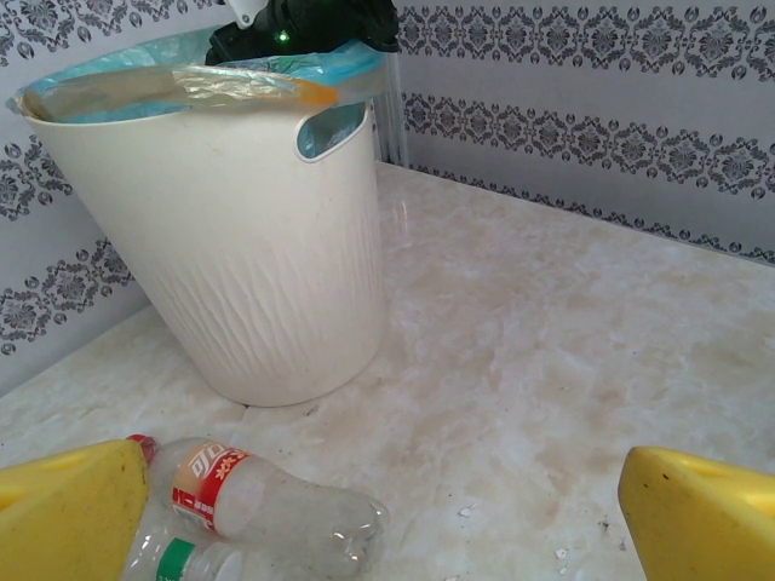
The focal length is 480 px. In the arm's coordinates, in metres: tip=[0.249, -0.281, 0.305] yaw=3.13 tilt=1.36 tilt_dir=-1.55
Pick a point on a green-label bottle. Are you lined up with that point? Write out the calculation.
Green-label bottle: pixel (182, 561)
Where the gripper would land if lowered vertically: below the image
Offset right in the image: about -0.169 m
Offset up in the image: about 0.090 m
Image right, in the arm's axes = (cos(yaw), sin(yaw)) = (cos(3.13), sin(3.13)) = (-1.000, 0.012)
Image up, in the arm's axes = (-sin(yaw), cos(yaw)) = (-0.012, -1.000)
Move = offset right * image right + offset up * image up = -0.169 * (-1.000, 0.012) + 0.090 * (-0.012, -1.000) = (0.168, -0.092) m
Goal = tip + move = (0.249, -0.281) + (0.168, -0.092) = (0.417, -0.373) m
Length of the move = sqrt(0.168^2 + (-0.092)^2) = 0.192 m
Lined up (within 0.02 m)? 0.192 >= 0.02, so no
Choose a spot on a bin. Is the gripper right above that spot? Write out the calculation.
Bin: pixel (231, 254)
Where the gripper would land if lowered vertically: below the image
Offset right in the image: about -0.121 m
Offset up in the image: about 0.234 m
Image right, in the arm's axes = (cos(yaw), sin(yaw)) = (cos(3.13), sin(3.13)) = (-1.000, 0.012)
Image up, in the arm's axes = (-sin(yaw), cos(yaw)) = (-0.012, -1.000)
Move = offset right * image right + offset up * image up = -0.121 * (-1.000, 0.012) + 0.234 * (-0.012, -1.000) = (0.118, -0.235) m
Goal = tip + move = (0.249, -0.281) + (0.118, -0.235) = (0.367, -0.516) m
Length of the move = sqrt(0.118^2 + (-0.235)^2) = 0.263 m
Lined up (within 0.02 m)? 0.263 >= 0.02, so no
